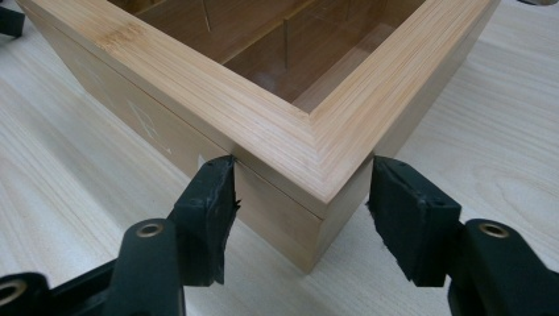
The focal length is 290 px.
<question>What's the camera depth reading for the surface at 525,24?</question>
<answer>Approx. 27.2 cm.</answer>
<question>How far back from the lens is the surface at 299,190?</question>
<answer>Approx. 7.5 cm.</answer>
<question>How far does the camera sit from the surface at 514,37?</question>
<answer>Approx. 26.1 cm.</answer>
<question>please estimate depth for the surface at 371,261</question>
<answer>Approx. 15.4 cm.</answer>
